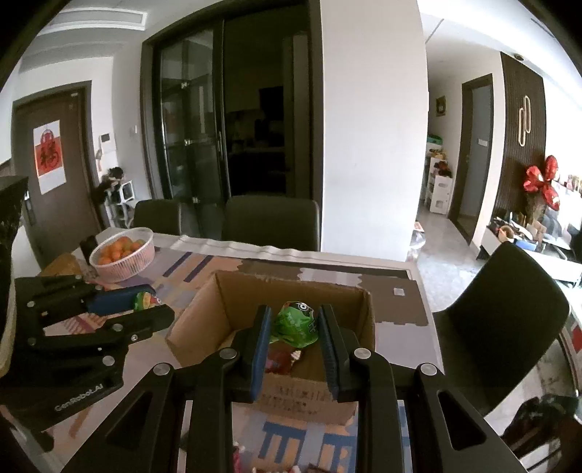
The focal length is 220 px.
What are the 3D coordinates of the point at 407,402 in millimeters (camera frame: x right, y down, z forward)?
(43, 57, 62)

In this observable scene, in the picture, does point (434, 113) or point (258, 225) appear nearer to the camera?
point (258, 225)

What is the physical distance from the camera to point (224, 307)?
0.364 m

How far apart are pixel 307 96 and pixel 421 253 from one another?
1.792 metres

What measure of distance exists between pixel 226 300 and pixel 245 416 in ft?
0.637

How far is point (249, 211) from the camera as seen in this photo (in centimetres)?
80.7

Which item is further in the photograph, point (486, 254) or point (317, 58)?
point (486, 254)

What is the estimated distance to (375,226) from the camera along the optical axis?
1.356 m

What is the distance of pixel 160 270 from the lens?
59.0cm

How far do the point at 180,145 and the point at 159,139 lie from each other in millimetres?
246

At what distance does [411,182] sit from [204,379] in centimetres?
138.3

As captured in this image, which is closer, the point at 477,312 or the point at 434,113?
the point at 477,312

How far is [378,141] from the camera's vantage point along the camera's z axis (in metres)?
1.093

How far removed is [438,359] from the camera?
320 millimetres

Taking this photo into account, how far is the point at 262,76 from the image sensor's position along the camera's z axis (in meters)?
1.224

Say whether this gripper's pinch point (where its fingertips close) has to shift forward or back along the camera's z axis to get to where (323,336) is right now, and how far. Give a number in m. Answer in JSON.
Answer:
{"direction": "back", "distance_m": 0.033}

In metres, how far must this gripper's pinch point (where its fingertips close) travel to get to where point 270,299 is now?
0.208

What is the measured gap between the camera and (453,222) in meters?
2.732

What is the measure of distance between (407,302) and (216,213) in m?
1.691

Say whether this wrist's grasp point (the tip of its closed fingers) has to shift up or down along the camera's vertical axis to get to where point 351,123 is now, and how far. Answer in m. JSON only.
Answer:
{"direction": "up", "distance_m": 0.748}

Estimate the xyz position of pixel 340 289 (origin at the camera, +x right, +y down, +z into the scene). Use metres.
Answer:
(0.063, 0.052, 0.297)

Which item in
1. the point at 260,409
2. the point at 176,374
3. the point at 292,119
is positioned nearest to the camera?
the point at 176,374

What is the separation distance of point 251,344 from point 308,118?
56.87 inches

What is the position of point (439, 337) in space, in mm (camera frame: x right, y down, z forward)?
(476, 285, 583)

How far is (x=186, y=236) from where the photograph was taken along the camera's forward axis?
782mm

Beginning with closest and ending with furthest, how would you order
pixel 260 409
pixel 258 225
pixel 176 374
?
1. pixel 176 374
2. pixel 260 409
3. pixel 258 225

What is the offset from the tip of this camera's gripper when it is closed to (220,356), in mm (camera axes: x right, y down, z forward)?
(-29, 4, -54)
